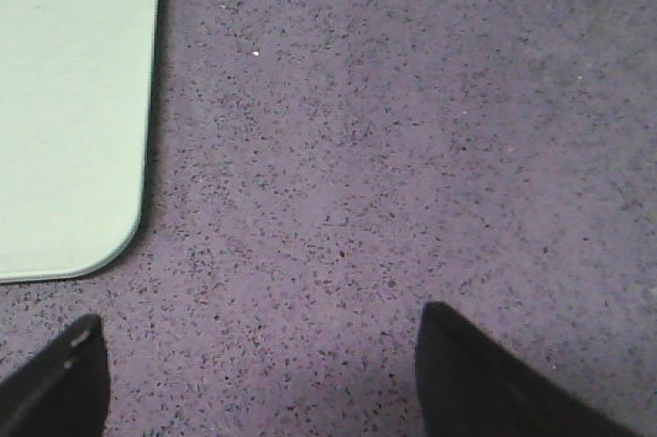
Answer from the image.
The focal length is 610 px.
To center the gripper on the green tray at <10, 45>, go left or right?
left
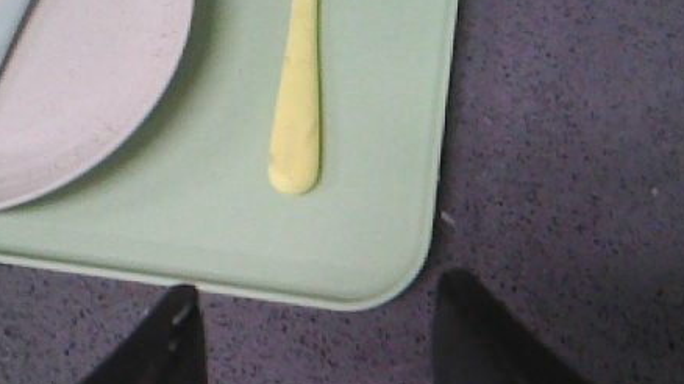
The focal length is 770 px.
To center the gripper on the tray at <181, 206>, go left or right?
left
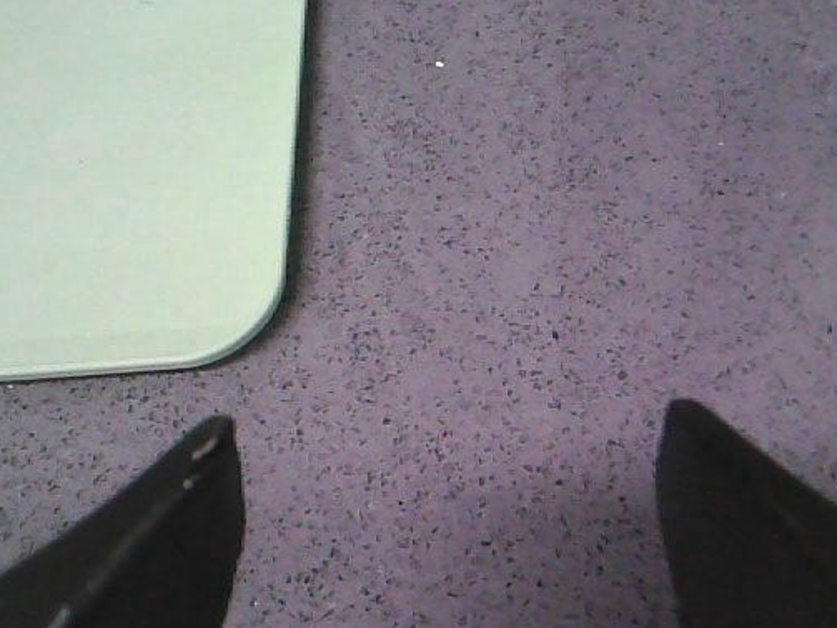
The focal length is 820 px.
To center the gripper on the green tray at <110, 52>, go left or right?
left
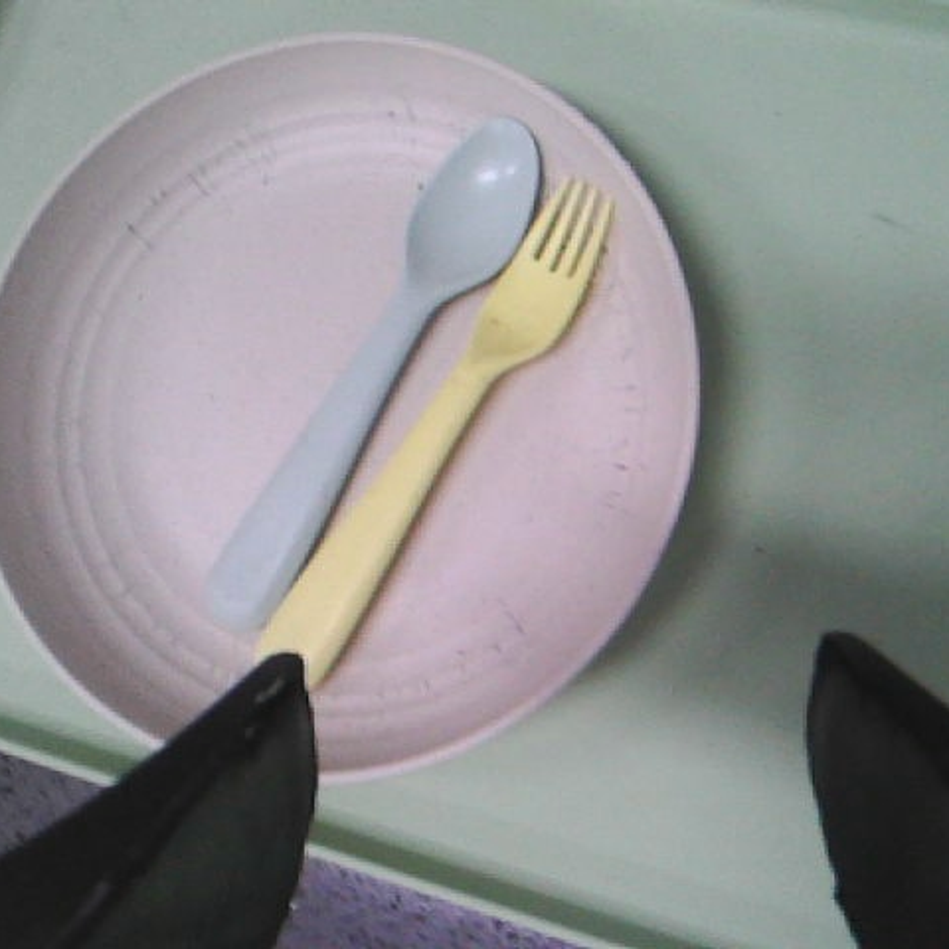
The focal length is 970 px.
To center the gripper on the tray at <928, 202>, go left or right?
right
